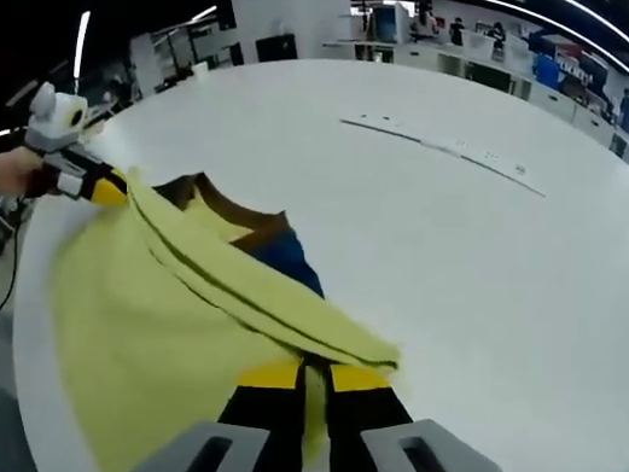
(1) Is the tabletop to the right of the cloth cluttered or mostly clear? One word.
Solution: Clear
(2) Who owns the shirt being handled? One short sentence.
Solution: I can't tell who owns it from the photo.
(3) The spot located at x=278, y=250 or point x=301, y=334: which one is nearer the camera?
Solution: point x=301, y=334
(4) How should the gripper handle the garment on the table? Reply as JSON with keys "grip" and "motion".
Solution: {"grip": "pinch the fabric firmly at an edge", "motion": "move slowly and keep the cloth smooth to avoid bunching"}
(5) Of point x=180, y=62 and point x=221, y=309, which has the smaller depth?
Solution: point x=221, y=309
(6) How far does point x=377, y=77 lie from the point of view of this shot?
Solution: ~54.6cm
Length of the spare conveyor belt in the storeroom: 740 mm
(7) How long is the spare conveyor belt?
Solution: 740 mm
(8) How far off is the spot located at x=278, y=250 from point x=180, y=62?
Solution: ~702.2cm
